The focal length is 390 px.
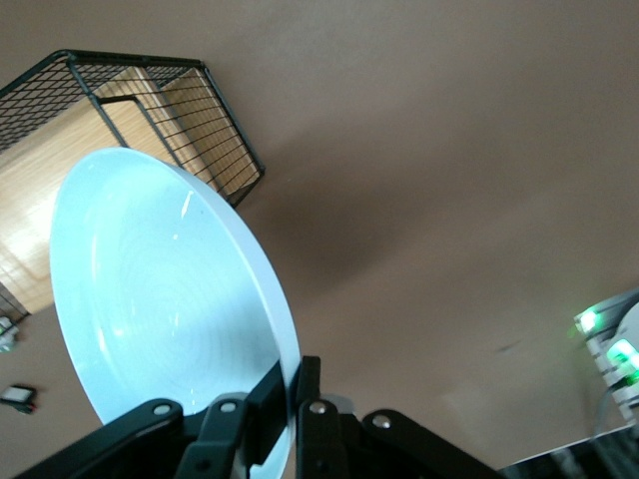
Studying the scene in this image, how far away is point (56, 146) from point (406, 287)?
1.519 ft

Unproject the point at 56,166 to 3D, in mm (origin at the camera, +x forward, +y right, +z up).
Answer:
(367, -255, 72)

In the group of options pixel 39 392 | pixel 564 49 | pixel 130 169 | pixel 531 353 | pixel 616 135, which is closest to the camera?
pixel 130 169

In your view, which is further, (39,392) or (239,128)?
(39,392)

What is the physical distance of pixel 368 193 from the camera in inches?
20.57

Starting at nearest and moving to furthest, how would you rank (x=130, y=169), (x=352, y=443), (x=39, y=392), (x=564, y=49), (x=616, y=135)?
(x=352, y=443)
(x=130, y=169)
(x=564, y=49)
(x=616, y=135)
(x=39, y=392)

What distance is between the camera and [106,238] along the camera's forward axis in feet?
0.71

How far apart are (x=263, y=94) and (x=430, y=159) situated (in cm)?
22.8

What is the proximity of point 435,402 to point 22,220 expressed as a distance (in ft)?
2.12

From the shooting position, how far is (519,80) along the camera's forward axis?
1.482 ft

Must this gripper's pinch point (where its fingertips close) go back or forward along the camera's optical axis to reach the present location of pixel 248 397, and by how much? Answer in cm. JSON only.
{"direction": "back", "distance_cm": 3.8}

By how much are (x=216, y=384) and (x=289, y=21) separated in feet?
1.35

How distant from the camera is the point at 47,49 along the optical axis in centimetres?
47.8

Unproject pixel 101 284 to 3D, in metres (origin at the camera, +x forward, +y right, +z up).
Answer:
(0.228, -0.131, -0.026)

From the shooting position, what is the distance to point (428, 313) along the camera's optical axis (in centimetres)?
59.2

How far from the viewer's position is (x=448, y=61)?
1.475 ft

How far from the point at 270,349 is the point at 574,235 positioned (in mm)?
514

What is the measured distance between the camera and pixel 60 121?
353mm

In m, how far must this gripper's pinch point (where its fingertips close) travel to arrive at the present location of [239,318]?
0.04

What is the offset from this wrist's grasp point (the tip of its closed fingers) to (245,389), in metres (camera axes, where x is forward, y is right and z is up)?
(0.026, -0.027, -0.013)

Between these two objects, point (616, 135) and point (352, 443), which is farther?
point (616, 135)

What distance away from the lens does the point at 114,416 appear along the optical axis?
0.23 meters

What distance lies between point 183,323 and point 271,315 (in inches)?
3.49

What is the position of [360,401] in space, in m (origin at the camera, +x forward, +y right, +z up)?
(0.677, 0.068, -0.282)

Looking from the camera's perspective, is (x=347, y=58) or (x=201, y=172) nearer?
(x=201, y=172)

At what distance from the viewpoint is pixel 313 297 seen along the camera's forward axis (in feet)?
1.96

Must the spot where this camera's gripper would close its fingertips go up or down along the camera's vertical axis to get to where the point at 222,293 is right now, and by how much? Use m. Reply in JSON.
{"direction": "up", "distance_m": 0.035}
